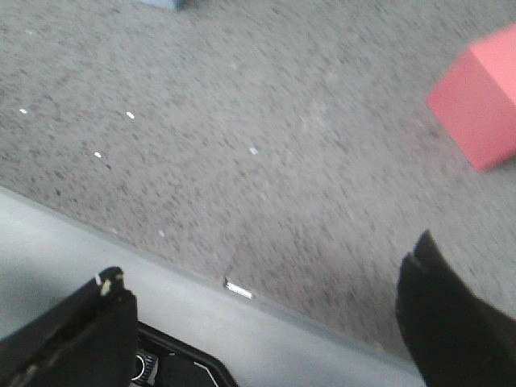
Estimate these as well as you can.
In a straight line, how far is the pink block from the fingertips? In cm, please.

18.3

